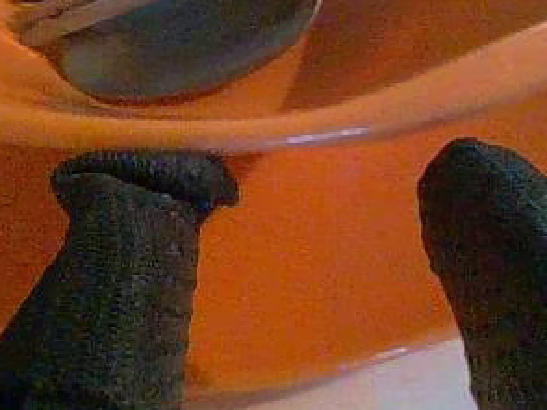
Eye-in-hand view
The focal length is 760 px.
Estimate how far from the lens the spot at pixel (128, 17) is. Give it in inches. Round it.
Around 7 in.
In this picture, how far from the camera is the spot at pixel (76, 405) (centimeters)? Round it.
Maybe 6 cm.
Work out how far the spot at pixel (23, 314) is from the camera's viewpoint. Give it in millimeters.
It's about 69 mm away.
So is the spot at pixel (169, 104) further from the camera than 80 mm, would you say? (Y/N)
Y
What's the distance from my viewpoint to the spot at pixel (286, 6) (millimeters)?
Its depth is about 170 mm.
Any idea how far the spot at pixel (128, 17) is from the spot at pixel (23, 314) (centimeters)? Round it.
Around 11 cm, point to point.
